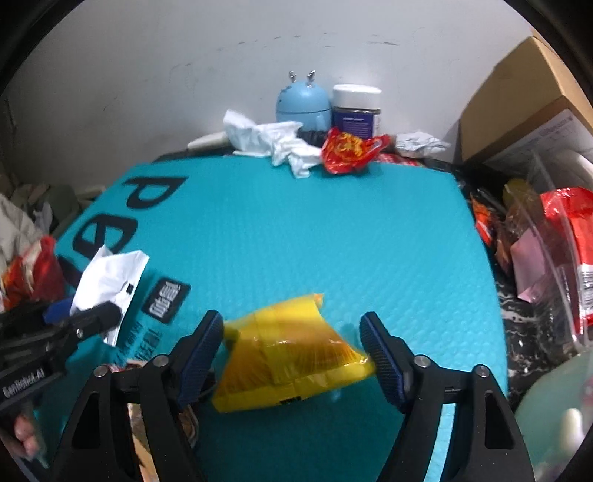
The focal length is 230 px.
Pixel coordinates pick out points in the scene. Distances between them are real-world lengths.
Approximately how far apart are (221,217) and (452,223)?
22.9cm

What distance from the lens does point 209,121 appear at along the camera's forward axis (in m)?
0.377

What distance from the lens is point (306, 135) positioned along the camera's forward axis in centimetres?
27.0

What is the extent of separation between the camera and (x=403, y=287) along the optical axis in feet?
0.472

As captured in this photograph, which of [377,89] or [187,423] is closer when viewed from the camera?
[187,423]

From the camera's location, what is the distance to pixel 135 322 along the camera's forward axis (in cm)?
14.8

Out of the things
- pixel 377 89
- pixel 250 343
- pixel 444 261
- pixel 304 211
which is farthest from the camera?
pixel 377 89

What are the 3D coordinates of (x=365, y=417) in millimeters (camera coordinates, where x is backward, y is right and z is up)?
(-94, 39, -87)

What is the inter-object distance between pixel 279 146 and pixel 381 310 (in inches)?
8.68

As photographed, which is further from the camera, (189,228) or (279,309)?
(189,228)

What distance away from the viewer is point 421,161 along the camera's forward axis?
0.272 m

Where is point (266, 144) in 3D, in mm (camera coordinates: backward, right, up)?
(-285, -35, 149)

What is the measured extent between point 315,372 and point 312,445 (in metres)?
0.053

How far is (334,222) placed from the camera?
7.77 inches

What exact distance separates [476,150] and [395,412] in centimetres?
32.2

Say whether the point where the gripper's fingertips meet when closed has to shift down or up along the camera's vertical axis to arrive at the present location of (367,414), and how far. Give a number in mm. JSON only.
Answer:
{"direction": "down", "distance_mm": 49}

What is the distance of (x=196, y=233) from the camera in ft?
0.690

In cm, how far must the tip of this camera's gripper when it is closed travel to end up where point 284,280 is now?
3.8

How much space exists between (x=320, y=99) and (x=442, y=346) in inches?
12.31

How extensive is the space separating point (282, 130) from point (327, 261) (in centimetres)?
20.4

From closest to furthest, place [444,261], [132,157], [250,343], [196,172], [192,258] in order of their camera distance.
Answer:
[250,343]
[444,261]
[192,258]
[196,172]
[132,157]

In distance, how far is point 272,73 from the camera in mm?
287

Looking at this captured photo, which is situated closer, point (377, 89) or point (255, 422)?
point (255, 422)

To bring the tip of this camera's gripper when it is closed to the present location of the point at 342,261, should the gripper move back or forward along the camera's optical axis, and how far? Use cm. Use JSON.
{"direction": "forward", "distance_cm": 3.8}

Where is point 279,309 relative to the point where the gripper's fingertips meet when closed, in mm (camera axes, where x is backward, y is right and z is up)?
(22, -7, 10)

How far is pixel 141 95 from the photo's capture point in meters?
0.342

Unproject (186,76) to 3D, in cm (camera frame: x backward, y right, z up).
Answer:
(-30.6, -20.5, 34.2)
